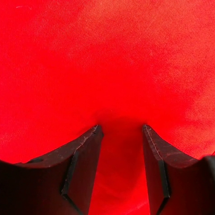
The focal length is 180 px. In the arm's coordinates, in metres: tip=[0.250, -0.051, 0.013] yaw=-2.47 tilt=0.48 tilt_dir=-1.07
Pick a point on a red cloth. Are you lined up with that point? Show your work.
Red cloth: at (130, 59)
Spot straight below the gripper: (120, 126)
Gap right in the image ~ 0.008 m
Gap up in the image ~ 0.057 m
Image right, in the arm's axes = (cos(yaw), sin(yaw)) = (cos(-2.47), sin(-2.47)) = (-0.783, -0.622)
Image up, in the arm's axes = (-sin(yaw), cos(yaw)) = (0.622, -0.783)
Move = gap right * image right + gap up * image up = 0.008 * (-0.783, -0.622) + 0.057 * (0.622, -0.783) = (0.029, -0.050) m
New position = tip + move = (0.250, -0.051) + (0.029, -0.050) = (0.279, -0.101) m
Length of the move = sqrt(0.029**2 + (-0.050)**2) = 0.058 m
Lined up (within 0.02 m)? 0.058 >= 0.02, so no
